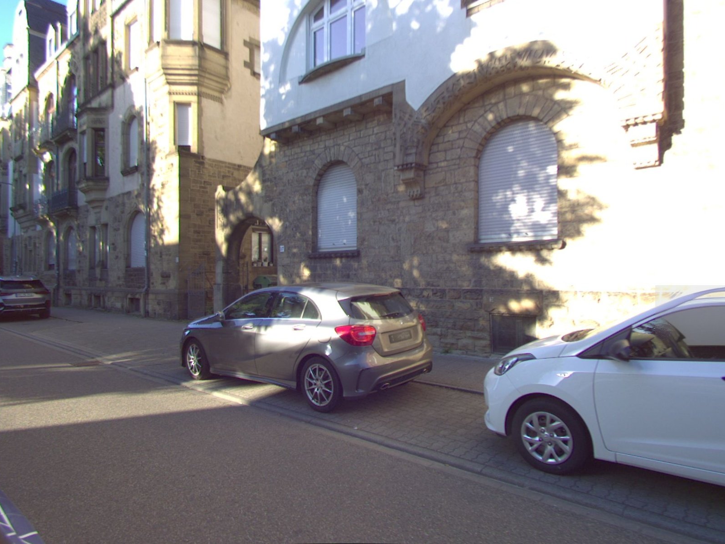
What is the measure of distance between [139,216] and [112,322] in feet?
14.3

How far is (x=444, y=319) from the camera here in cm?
817

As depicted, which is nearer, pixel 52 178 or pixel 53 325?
pixel 53 325

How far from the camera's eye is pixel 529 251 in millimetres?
7359

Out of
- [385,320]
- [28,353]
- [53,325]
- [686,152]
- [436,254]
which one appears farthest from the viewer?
[53,325]

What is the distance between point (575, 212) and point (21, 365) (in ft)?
31.8

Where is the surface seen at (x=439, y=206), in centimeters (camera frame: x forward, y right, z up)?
(841, 142, 117)

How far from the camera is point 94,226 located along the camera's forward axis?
65.5 feet

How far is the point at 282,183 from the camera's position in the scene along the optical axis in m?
11.3

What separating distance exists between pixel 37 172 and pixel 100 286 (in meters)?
11.2

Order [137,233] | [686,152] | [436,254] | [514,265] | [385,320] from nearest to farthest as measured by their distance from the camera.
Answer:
[385,320]
[686,152]
[514,265]
[436,254]
[137,233]

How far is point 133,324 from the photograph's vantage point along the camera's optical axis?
13.9m

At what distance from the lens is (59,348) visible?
9.99 meters

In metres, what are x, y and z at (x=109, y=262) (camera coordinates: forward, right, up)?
(18.40, -10.44, 0.40)

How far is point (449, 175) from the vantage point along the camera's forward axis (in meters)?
8.28

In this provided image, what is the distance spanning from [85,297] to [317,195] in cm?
1476

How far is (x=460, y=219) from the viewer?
817 cm

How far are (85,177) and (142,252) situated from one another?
4742 mm

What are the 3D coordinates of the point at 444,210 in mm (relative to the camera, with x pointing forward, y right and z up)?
(8369, 1512, 1097)

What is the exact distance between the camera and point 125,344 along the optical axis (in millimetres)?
10080

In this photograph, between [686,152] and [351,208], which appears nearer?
[686,152]

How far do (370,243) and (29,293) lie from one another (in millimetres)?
13726

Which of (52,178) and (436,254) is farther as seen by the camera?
(52,178)
